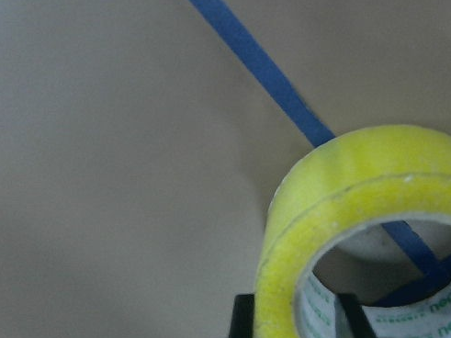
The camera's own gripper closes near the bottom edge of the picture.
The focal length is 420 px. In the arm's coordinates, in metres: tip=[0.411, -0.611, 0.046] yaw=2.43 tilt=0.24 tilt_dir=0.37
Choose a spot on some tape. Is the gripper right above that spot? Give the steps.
Tape: pixel (370, 177)
Going straight down, the gripper lands at: (296, 323)
Offset right in the picture ≈ 0.023 m
Offset up in the picture ≈ 0.061 m
Picture right, in the arm's axes = (cos(yaw), sin(yaw)) = (cos(2.43), sin(2.43)) = (-0.757, 0.653)
Picture up, in the arm's axes = (-sin(yaw), cos(yaw)) = (-0.653, -0.757)
Move = offset right · picture right + offset up · picture up = 0.023 · (-0.757, 0.653) + 0.061 · (-0.653, -0.757) = (-0.057, -0.031) m
Target = tip + move = (0.411, -0.611) + (-0.057, -0.031) = (0.354, -0.642) m
Length of the move = √((-0.057)² + (-0.031)²) = 0.065 m
Lined up (within 0.02 m)? 0.065 ≥ 0.02, so no
